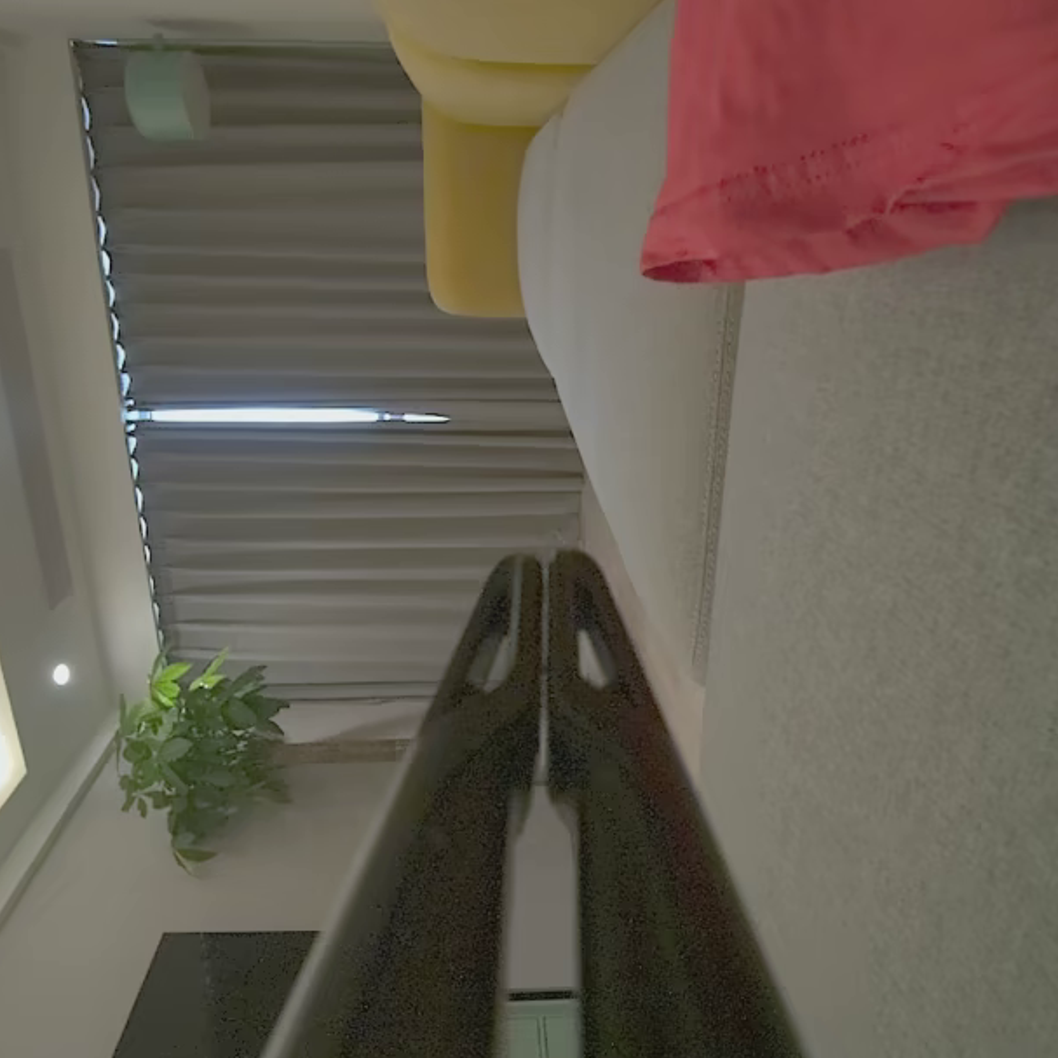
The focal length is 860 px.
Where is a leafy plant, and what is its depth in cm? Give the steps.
Position in the image: (197, 732)
Edge pixels: (117, 761), (276, 755)
Span in pixels = sqrt((276 - 117)^2 + (761 - 755)^2) = 159 px
True span: about 61.3 cm
Distance = focal length * true span / span in pixels = 860 * 61.3 / 159 = 331.6 cm
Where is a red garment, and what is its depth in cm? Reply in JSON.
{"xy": [1034, 4], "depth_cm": 11.7}
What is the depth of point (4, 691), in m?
3.241
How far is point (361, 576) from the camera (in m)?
4.071
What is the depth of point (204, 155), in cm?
337.2
